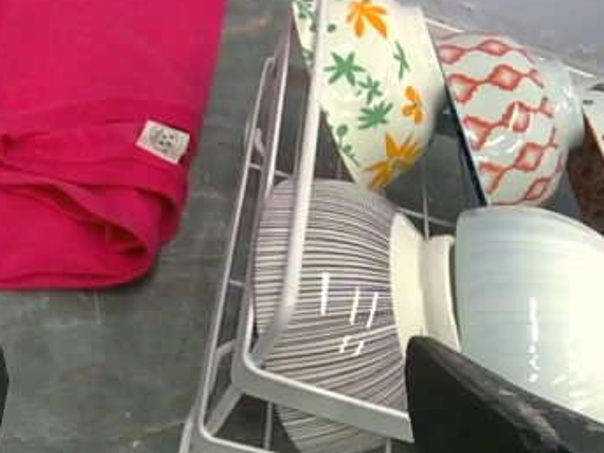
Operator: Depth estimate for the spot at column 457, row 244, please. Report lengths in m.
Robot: 0.26 m
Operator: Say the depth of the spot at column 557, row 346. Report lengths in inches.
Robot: 9 in
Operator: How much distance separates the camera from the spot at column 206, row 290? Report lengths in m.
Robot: 0.36 m
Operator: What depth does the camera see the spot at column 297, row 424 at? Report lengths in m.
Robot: 0.23 m
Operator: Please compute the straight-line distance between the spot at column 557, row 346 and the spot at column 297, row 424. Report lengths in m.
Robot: 0.09 m
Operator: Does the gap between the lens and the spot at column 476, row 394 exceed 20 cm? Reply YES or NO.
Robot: NO
